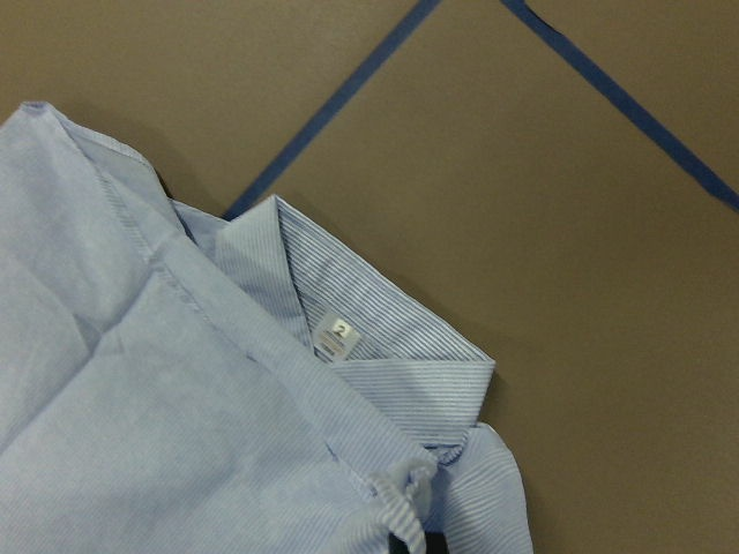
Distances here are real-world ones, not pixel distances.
Q: Could you work out the distance between point 76,134 and point 661,317?
A: The distance is about 37.6 cm.
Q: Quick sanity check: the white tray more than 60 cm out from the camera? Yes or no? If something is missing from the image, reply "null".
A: null
Q: Point to the small white neck label. If something is missing from the image, reply "null".
A: 334,337
